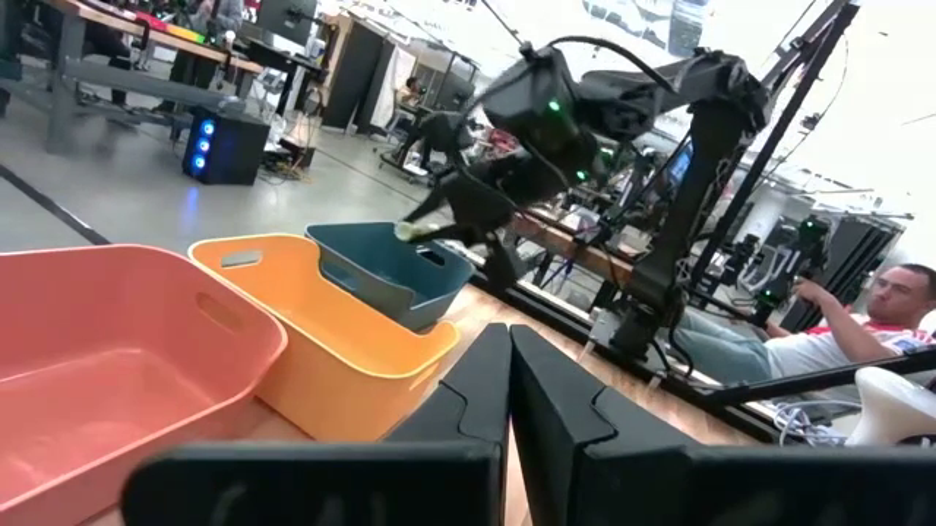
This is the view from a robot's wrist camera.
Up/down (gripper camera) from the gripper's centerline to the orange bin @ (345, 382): Down.
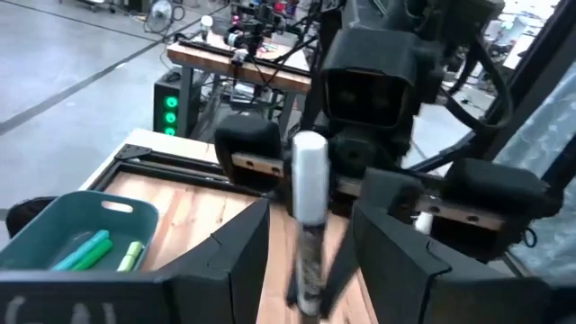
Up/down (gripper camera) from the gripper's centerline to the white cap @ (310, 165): Up.
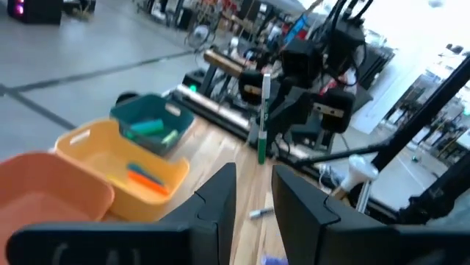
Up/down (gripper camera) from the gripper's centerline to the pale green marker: Up.
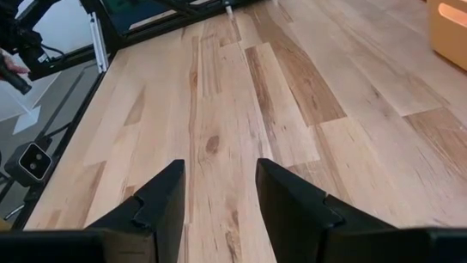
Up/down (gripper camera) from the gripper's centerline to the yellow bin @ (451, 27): Up.
